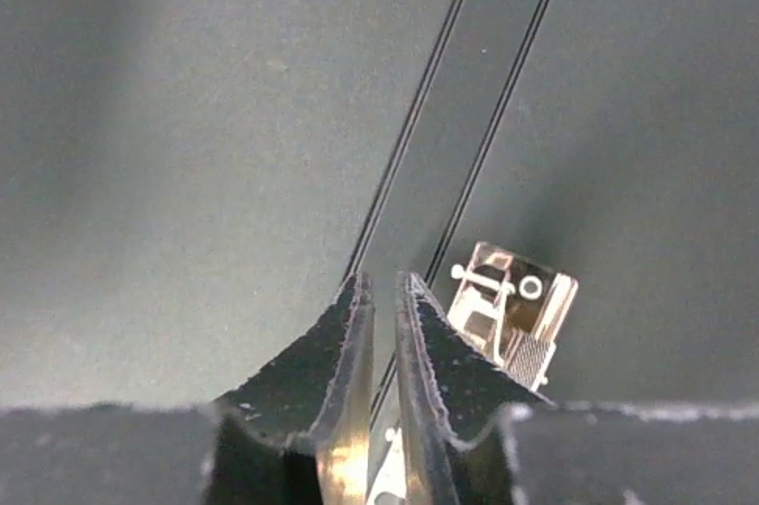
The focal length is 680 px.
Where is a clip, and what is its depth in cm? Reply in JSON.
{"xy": [513, 307], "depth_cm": 17.7}
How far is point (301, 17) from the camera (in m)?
0.176
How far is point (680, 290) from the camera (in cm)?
17.1
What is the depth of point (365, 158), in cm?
17.8
